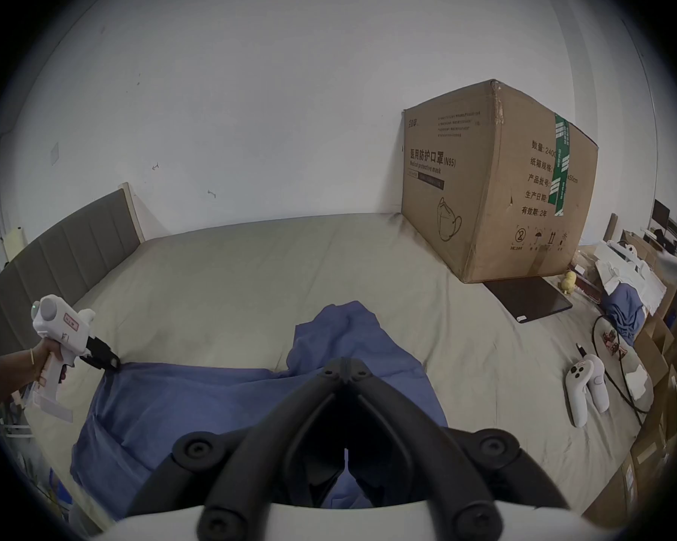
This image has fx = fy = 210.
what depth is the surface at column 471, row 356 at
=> 11.9 inches or so.
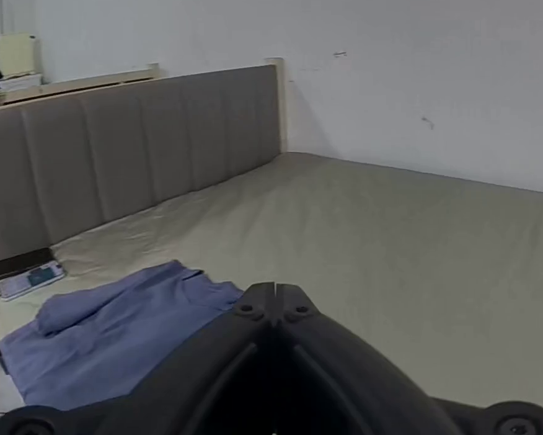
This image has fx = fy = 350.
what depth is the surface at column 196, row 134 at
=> 43.3 inches or so.
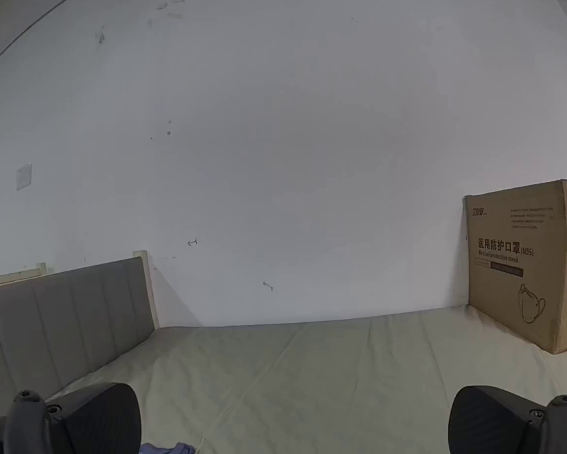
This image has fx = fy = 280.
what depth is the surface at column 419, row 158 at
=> 43.5 inches or so.
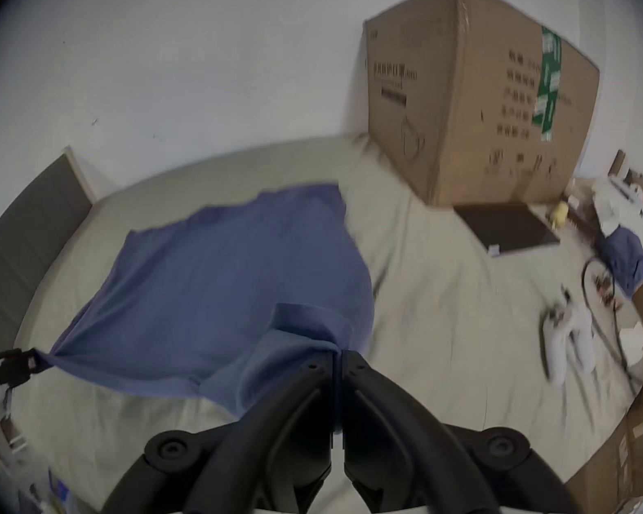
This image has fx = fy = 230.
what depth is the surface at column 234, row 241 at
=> 17.6 inches or so.
